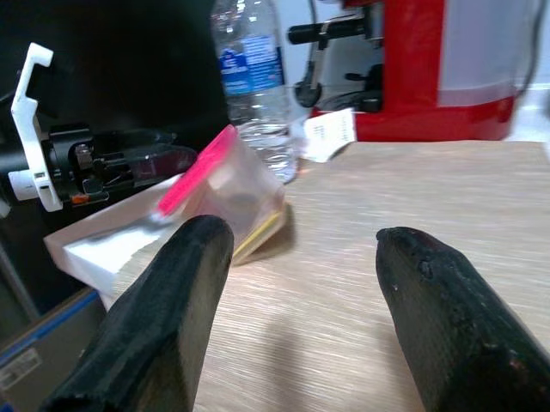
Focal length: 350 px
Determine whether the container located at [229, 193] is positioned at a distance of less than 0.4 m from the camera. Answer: Yes
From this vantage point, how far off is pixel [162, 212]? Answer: 20.7 cm
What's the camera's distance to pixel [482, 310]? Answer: 6.1 cm
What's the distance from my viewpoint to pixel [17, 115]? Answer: 21.6 cm
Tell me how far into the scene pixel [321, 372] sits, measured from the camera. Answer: 16.1 cm
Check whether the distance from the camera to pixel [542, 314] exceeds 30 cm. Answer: No
